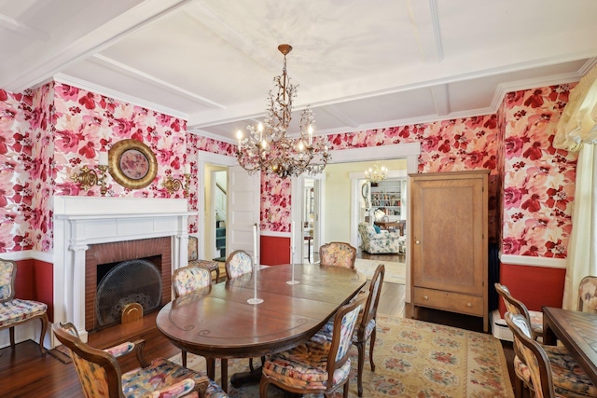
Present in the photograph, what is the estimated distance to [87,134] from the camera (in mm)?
3018

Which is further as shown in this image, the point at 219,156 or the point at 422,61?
the point at 219,156

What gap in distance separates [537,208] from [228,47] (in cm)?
319

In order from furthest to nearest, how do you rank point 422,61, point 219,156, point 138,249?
point 219,156, point 138,249, point 422,61

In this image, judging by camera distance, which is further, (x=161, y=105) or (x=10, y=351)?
(x=161, y=105)

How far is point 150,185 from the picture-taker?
362 centimetres

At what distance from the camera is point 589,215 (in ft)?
8.13

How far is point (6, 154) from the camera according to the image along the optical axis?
284cm

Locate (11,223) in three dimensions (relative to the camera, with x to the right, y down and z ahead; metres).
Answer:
(-2.82, 0.24, 2.89)

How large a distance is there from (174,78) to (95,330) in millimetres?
2718

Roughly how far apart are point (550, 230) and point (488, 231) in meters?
0.66

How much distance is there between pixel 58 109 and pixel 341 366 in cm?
331

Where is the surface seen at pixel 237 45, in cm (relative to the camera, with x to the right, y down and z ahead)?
(-47, -117, 224)

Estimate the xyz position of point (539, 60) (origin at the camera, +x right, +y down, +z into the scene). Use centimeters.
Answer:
(184, -106, 225)

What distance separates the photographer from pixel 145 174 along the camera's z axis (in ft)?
11.7

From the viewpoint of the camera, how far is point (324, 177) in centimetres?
779

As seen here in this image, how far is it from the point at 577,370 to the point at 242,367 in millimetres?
2296

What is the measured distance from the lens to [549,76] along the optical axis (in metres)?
2.71

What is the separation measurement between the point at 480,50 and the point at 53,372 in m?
4.35

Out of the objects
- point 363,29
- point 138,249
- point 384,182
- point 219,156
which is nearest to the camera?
point 363,29

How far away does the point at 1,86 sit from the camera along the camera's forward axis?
2.75 metres

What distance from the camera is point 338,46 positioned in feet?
7.53
